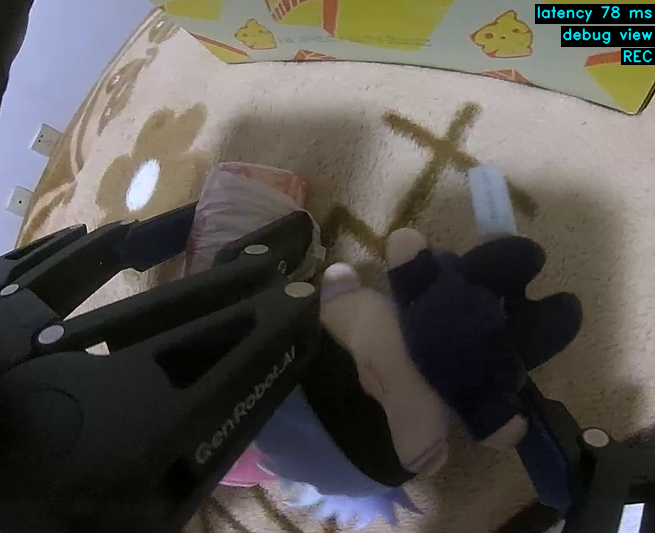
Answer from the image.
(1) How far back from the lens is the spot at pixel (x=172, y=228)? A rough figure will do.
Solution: 125 mm.
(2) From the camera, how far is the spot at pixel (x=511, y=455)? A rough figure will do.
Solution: 95 mm.
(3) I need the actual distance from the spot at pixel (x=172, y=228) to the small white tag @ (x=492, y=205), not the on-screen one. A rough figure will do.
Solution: 117 mm.
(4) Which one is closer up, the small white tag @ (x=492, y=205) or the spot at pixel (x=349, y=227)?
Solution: The small white tag @ (x=492, y=205).
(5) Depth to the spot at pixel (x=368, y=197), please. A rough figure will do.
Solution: 137 mm.
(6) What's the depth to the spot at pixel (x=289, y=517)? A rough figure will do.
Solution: 124 mm.
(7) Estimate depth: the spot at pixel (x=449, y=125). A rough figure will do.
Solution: 129 mm.
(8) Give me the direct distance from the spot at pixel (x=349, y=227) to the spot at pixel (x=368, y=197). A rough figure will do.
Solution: 14 mm.
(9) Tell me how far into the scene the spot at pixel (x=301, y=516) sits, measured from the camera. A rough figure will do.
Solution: 122 mm.
